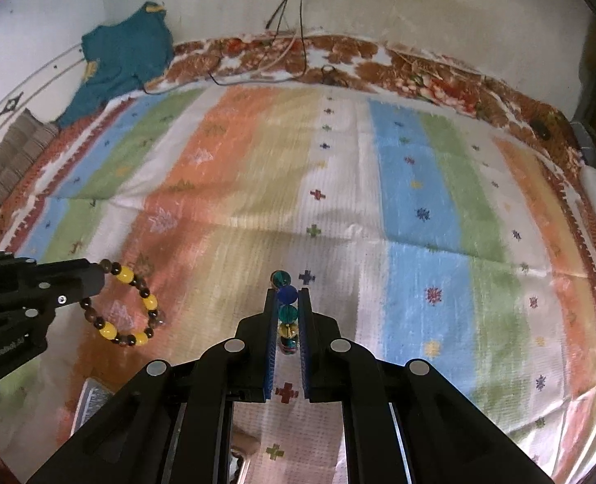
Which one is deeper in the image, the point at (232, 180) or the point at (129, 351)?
Seen from the camera, of the point at (129, 351) and the point at (232, 180) the further one is the point at (232, 180).
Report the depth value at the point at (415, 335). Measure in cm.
In camera coordinates, the point at (415, 335) has a depth of 22.2 cm.
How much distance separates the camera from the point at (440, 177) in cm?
The estimated depth of the point at (440, 177) from the camera is 35.2 cm.
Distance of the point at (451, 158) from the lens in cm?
The camera depth at the point at (451, 158) is 38.6 cm.
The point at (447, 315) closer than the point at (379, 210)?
Yep.
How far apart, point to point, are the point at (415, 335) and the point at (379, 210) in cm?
The direct distance between the point at (415, 335) and the point at (379, 210) works out to 15.9 cm.
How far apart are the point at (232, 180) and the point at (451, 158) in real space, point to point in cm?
As the crow flies, the point at (232, 180) to the point at (451, 158) is 38.4 cm.
